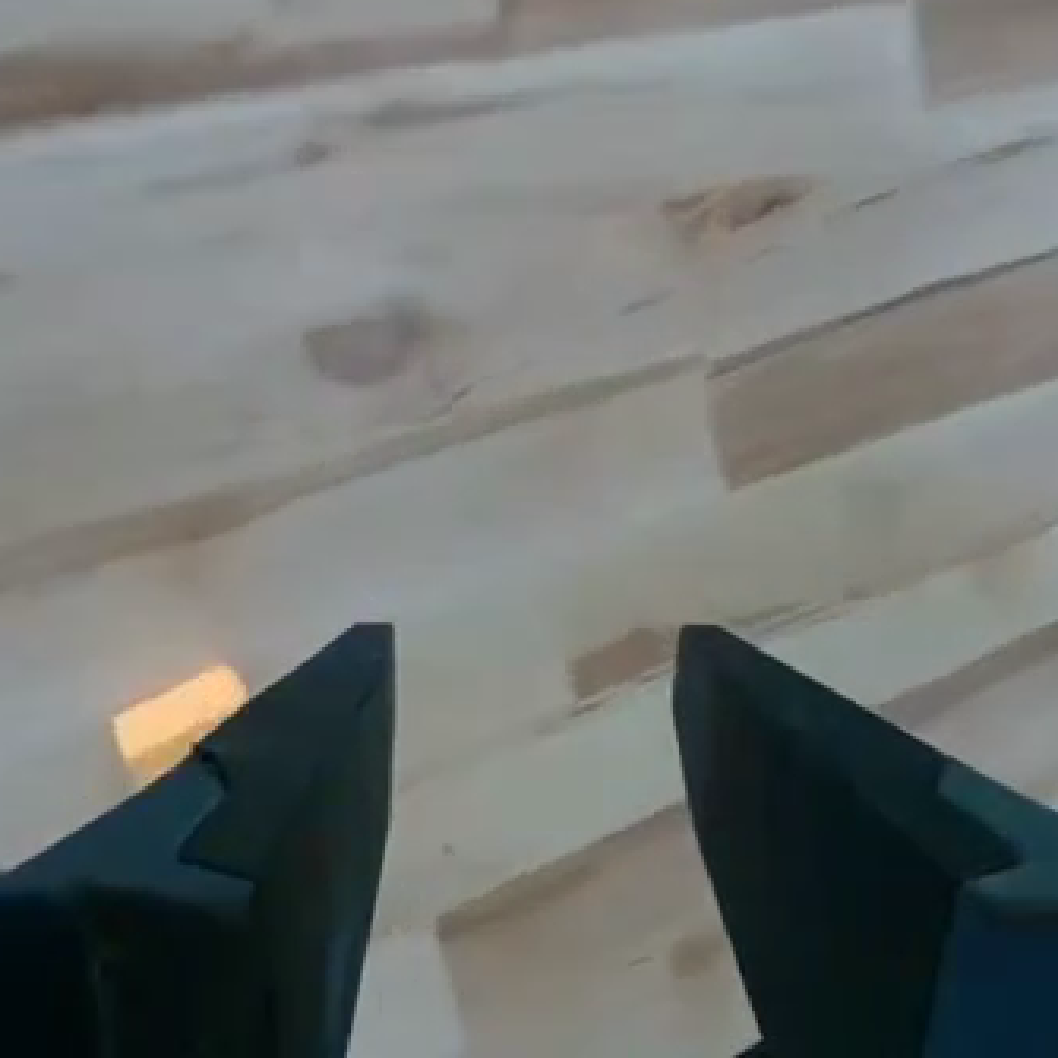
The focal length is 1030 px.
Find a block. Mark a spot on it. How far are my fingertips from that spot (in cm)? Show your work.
Where the fingertips would meet: at (553, 678), depth ≈ 11.0 cm
Block: at (178, 715), depth ≈ 24.9 cm
Ahead = object depth - fingertip depth = 24.9 - 11.0 = 13.9 cm
Right of the fingertips ≈ -7.8 cm
Down from the fingertips ≈ 3.3 cm
Total distance = √(ahead² + right² + down²) = √(13.9² + (-7.8)² + 3.3²) = 16.3 cm
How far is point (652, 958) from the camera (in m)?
0.31
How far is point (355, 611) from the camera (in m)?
0.26
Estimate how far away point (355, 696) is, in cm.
8.5
